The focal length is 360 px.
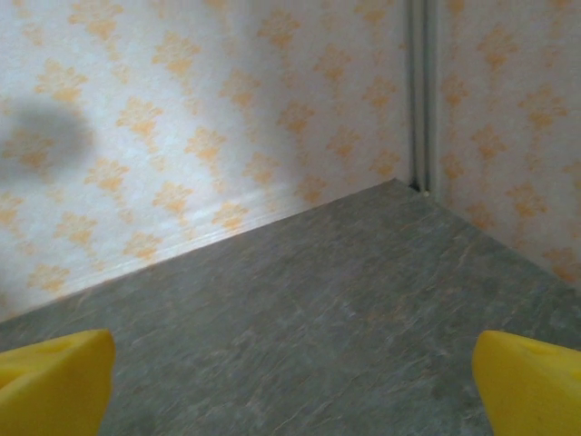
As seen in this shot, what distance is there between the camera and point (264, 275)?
0.490 meters

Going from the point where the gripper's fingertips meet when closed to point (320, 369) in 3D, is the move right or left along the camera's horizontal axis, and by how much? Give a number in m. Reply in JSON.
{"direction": "right", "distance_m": 0.026}

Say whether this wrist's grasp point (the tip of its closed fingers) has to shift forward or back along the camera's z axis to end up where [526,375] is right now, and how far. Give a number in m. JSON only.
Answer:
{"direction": "back", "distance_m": 0.019}

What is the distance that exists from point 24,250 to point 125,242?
5.26 inches

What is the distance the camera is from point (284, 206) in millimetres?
604

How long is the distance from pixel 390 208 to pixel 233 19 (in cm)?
35.7

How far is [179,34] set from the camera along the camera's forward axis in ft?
1.472

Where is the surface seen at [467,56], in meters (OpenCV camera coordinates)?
(0.232, -0.212, 0.471)

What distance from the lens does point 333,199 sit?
2.065 ft

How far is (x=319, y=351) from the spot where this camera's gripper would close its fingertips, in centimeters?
29.7

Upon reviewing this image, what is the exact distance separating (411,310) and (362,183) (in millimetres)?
292

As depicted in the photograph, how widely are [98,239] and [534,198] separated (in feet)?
1.991

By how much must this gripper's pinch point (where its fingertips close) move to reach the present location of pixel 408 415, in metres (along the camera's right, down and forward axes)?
(0.097, 0.134, 0.204)

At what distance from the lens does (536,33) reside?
37.3 cm

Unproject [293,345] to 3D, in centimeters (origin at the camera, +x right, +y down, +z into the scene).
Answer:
(-0.1, 14.1, 38.2)

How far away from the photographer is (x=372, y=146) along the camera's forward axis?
60.8 centimetres

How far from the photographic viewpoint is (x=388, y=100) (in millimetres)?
578

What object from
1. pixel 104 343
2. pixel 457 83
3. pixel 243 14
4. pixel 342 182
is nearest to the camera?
pixel 104 343

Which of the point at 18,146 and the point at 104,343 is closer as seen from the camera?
the point at 104,343

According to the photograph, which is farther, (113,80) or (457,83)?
(457,83)

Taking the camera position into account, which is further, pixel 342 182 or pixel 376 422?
pixel 342 182

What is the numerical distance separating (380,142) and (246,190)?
244 millimetres

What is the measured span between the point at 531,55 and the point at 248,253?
0.434 m

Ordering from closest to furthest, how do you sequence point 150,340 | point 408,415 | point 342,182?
point 408,415 → point 150,340 → point 342,182

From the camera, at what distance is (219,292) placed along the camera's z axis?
18.92 inches

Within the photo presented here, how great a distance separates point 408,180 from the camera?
658 millimetres

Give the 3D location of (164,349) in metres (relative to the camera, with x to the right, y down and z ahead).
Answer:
(-0.151, 0.157, 0.413)
